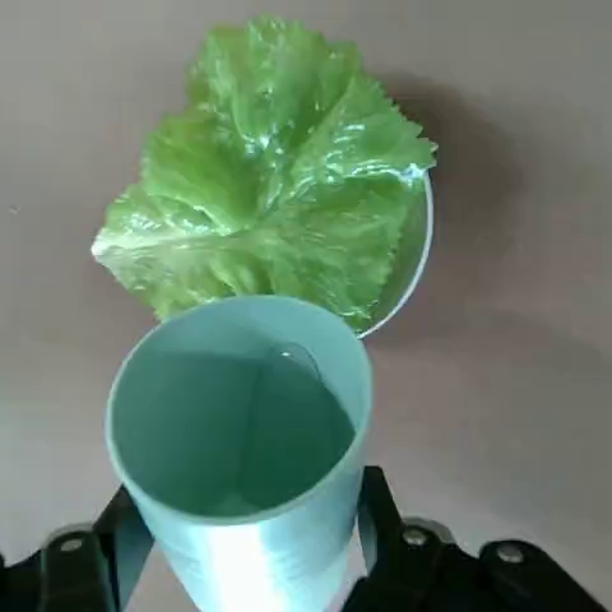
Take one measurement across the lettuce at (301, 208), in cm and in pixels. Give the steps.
Real size ≈ 12.3 cm
Opposite edges: (158, 126), (419, 276)
Apparent size = √((419 - 158)² + (276 - 126)²) = 301 px
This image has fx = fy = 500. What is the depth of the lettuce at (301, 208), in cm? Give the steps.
Distance from the camera = focal length · real size / apparent size = 500 · 12.3 / 301 = 20.4 cm
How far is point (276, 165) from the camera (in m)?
0.202
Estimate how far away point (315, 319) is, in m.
0.141
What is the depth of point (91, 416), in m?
0.398
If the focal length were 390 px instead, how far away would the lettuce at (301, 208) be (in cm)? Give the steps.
Distance from the camera = focal length · real size / apparent size = 390 · 12.3 / 301 = 15.9 cm
